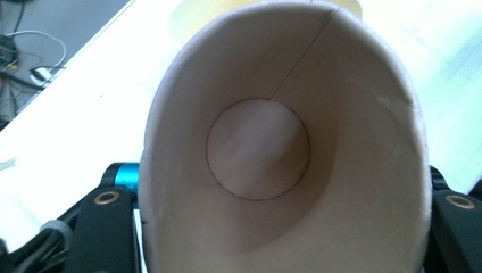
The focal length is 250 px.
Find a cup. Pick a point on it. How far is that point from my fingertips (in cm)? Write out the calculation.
Where the fingertips would meet: pixel (262, 152), depth ≈ 11.4 cm
Cup: pixel (273, 152), depth ≈ 17.0 cm
Forward = object depth − fingertip depth = 17.0 − 11.4 = 5.6 cm
Right of the fingertips ≈ 1.2 cm
Down from the fingertips ≈ 0.4 cm
Straight-line distance = √(forward² + right² + down²) = √(5.6² + 1.2² + 0.4²) = 5.7 cm
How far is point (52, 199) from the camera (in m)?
0.361
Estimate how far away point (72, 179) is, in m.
0.365
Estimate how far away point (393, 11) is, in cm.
39.5
